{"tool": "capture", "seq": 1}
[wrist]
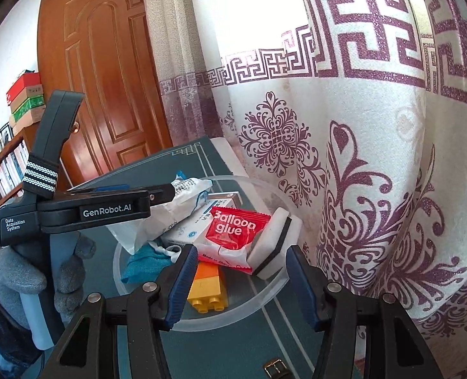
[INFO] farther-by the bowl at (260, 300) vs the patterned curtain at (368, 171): 7cm
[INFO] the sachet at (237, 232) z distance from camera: 19cm
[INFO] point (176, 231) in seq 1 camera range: 22cm
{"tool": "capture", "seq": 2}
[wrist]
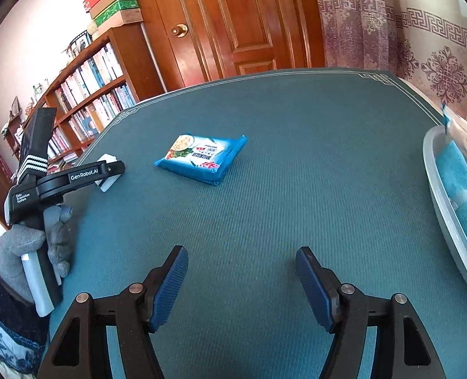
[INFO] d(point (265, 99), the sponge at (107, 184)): 27cm
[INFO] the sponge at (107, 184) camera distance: 23cm
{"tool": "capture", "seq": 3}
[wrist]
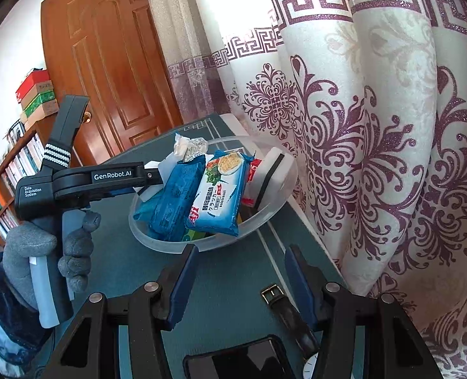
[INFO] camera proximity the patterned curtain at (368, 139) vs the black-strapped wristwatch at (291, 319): the patterned curtain
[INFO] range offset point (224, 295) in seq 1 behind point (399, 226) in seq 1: 9cm
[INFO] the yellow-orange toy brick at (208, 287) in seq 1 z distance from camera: 15cm
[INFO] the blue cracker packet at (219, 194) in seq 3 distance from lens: 17cm
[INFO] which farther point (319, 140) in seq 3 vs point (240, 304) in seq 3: point (240, 304) in seq 3
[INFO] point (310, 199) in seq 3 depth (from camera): 17cm
